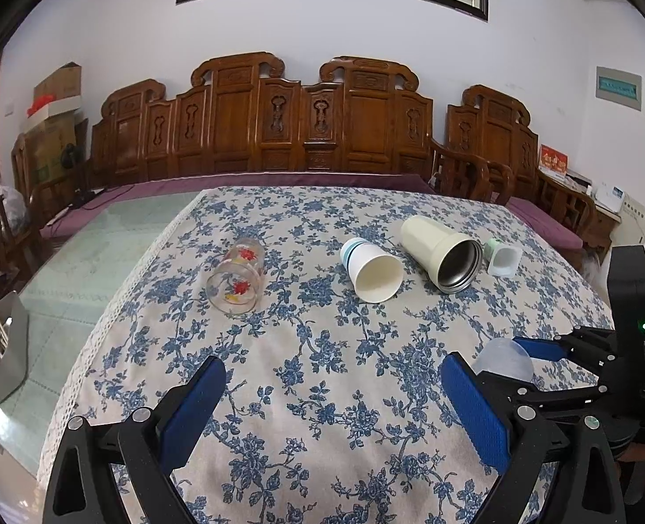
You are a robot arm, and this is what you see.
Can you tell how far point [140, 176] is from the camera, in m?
It's 1.289m away.
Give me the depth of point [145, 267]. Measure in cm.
Point [145, 267] sits about 40.4cm away.
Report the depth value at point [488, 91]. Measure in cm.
Approximately 113.9cm.
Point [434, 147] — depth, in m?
I'd estimate 1.213m.
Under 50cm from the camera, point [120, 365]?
yes
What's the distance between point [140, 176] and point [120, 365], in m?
About 1.490m.
